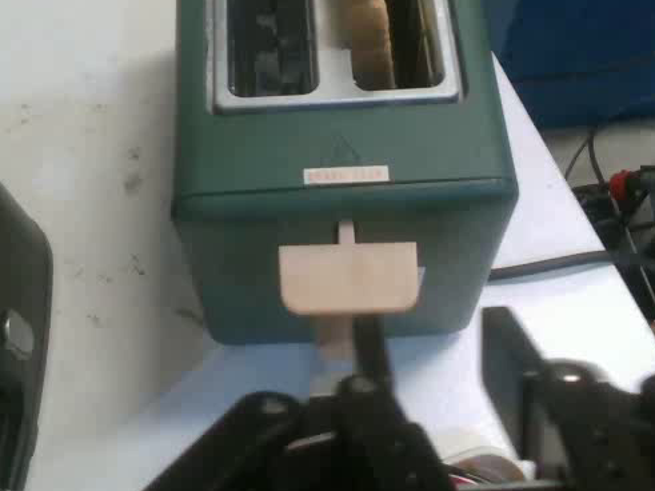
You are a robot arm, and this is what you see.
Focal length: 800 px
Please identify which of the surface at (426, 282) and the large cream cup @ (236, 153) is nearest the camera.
can't see any large cream cup
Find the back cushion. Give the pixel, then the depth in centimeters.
no back cushion in this image
